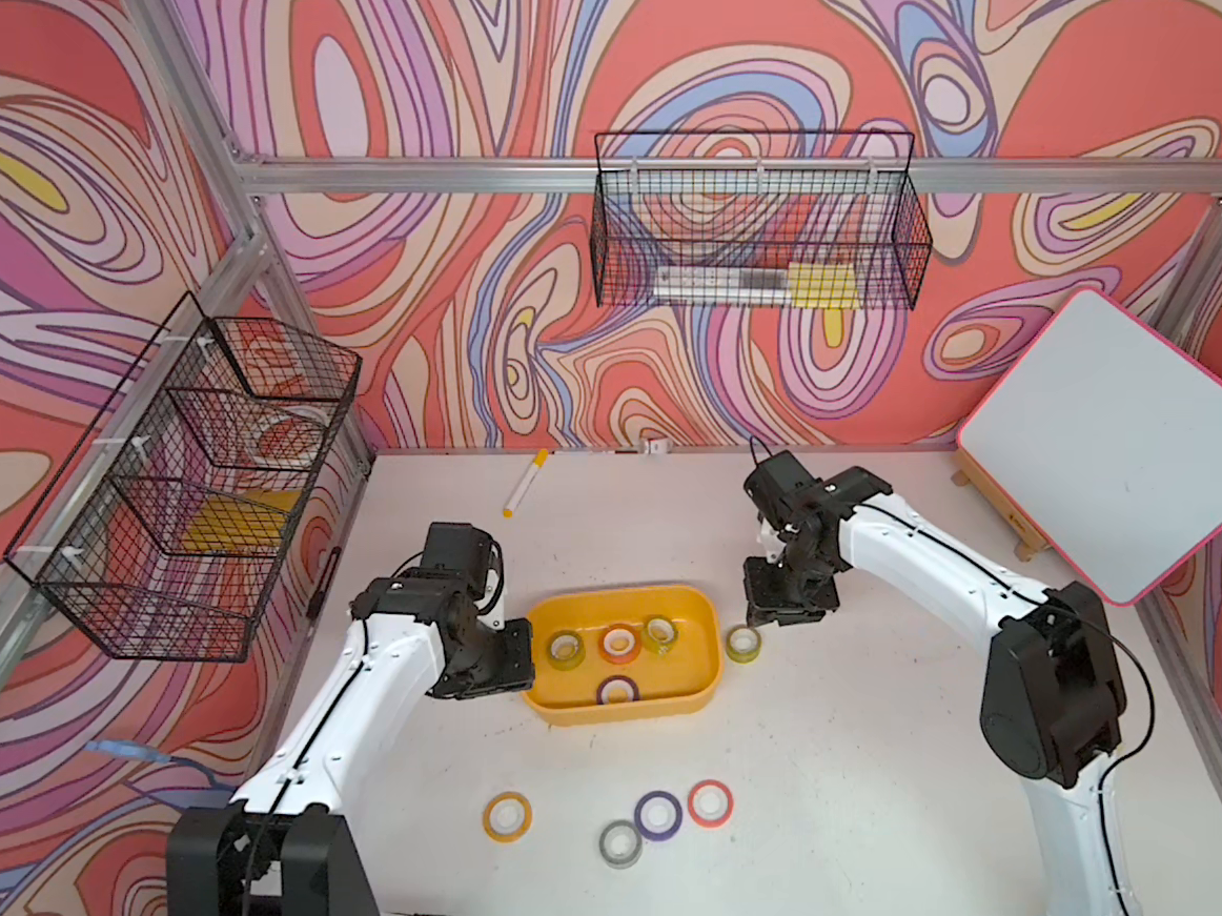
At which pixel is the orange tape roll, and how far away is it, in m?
(508, 816), 0.868 m
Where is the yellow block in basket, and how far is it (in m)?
(228, 524), 0.730 m
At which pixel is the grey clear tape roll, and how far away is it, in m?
(619, 842), 0.845 m
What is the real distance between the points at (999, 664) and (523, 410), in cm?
86.6
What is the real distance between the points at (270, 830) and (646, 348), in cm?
83.3
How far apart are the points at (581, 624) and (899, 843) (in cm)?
46.8
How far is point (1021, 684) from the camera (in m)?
0.534
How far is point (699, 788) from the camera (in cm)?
88.3
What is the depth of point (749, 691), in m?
0.966
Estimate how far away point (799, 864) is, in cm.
83.7
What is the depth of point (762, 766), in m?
0.904
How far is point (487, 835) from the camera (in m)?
0.849
